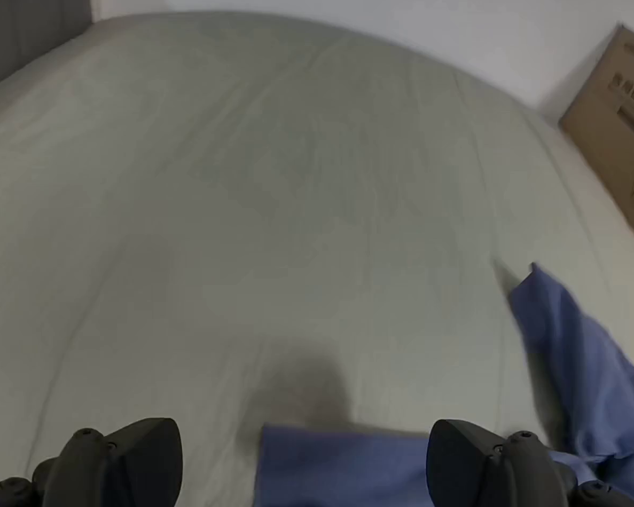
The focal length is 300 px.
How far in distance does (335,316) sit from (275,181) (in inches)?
4.45

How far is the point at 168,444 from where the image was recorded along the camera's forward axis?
7.8 centimetres

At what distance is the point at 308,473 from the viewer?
115mm

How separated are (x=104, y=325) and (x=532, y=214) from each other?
1.350ft

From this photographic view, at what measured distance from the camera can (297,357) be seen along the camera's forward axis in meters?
0.150

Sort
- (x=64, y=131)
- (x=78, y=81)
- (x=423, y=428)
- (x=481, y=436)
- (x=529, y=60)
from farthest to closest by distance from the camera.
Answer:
1. (x=529, y=60)
2. (x=78, y=81)
3. (x=64, y=131)
4. (x=423, y=428)
5. (x=481, y=436)

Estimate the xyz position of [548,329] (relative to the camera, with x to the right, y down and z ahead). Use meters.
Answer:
(0.177, 0.052, 0.183)

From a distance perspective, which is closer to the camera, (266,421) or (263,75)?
(266,421)

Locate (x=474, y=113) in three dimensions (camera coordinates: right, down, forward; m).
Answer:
(0.269, -0.246, 0.449)

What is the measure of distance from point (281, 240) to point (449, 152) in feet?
0.810

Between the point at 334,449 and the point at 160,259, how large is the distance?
142mm

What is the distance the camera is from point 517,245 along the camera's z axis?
0.255 meters

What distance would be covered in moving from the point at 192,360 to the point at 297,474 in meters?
0.076

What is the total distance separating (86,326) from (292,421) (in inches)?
4.81

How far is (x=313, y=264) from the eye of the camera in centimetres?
18.6

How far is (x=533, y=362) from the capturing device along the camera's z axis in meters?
0.181

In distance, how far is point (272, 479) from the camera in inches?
4.36

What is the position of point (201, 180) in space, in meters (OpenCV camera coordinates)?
(-0.084, -0.055, 0.209)

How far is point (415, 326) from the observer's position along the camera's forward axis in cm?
17.6

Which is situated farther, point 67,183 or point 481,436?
point 67,183

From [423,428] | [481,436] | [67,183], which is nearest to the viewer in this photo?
[481,436]

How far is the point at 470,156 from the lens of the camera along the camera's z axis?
33.4cm
